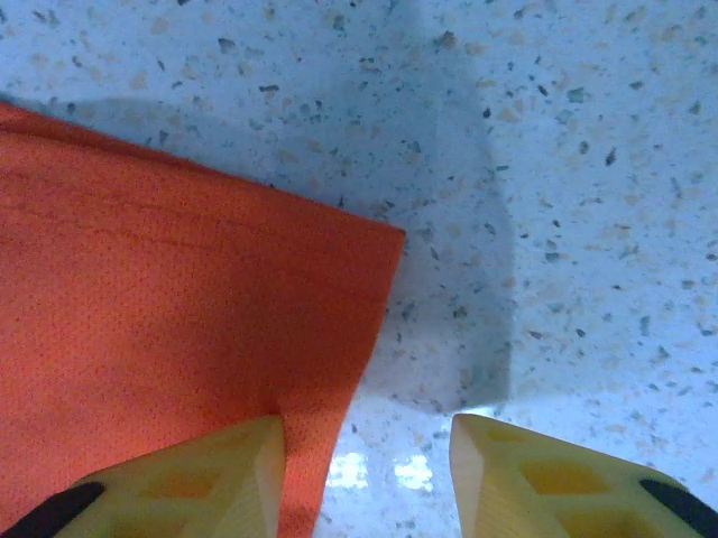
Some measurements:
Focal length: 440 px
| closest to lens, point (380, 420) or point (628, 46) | point (628, 46) |
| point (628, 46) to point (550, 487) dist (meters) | 0.080 |
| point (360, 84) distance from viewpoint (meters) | 0.082 |
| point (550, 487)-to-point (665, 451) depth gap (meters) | 0.033 |
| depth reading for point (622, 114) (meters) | 0.084 |
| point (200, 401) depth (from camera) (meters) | 0.095 |
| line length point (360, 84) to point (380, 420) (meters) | 0.072 |
